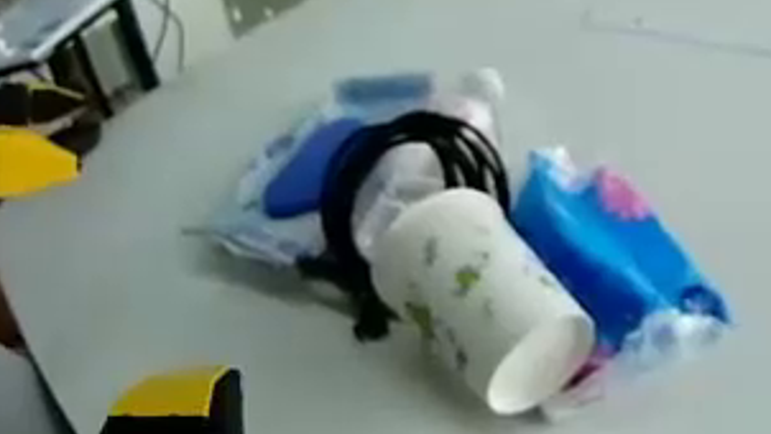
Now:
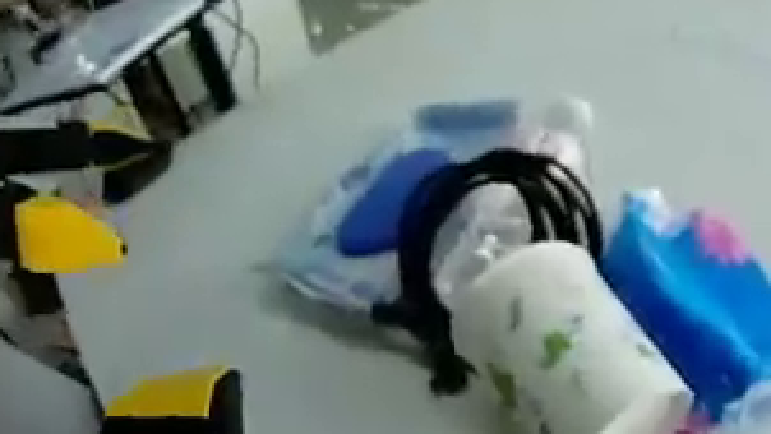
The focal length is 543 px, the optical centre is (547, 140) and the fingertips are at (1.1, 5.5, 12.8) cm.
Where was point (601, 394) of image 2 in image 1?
[508, 320]
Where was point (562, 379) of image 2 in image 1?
[474, 307]
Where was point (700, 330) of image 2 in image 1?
[601, 270]
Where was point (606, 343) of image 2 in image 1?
[512, 275]
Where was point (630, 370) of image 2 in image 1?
[533, 298]
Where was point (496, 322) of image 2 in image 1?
[412, 261]
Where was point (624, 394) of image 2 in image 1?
[528, 319]
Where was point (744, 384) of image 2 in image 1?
[641, 314]
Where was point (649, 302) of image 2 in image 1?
[554, 249]
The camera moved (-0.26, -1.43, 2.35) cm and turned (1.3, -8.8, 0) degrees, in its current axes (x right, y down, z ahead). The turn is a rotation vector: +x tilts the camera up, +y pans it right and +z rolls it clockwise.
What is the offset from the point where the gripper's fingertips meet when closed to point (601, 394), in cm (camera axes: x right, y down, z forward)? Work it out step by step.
Same point in image 1: (508, 320)
Lens distortion: too large to triangulate
Depth by eye ≈ 15.9 cm
Right of the camera ≈ 1.7 cm
Down from the camera ≈ 8.1 cm
From the fingertips = (right, down, depth) - fingertips = (1.7, 8.1, 15.9) - (1.1, 5.5, 12.8) = (0.6, 2.6, 3.1) cm
Between the fingers? no
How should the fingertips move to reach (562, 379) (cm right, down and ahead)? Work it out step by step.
Same point in image 1: (474, 307)
Lens distortion: too large to triangulate
Depth by eye ≈ 16.7 cm
Right of the camera ≈ 0.5 cm
Down from the camera ≈ 7.9 cm
From the fingertips = (right, down, depth) - fingertips = (0.5, 7.9, 16.7) - (1.1, 5.5, 12.8) = (-0.6, 2.4, 3.9) cm
Between the fingers? no
